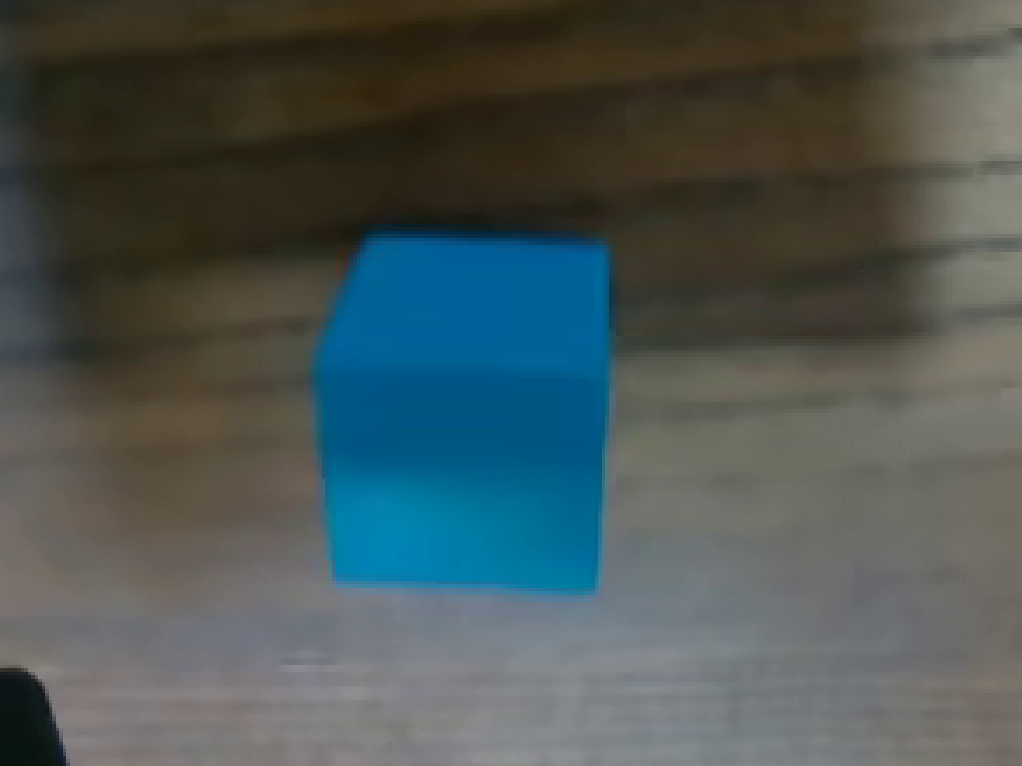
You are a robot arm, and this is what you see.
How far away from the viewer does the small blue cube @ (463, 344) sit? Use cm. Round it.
about 10 centimeters

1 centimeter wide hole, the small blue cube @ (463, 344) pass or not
no

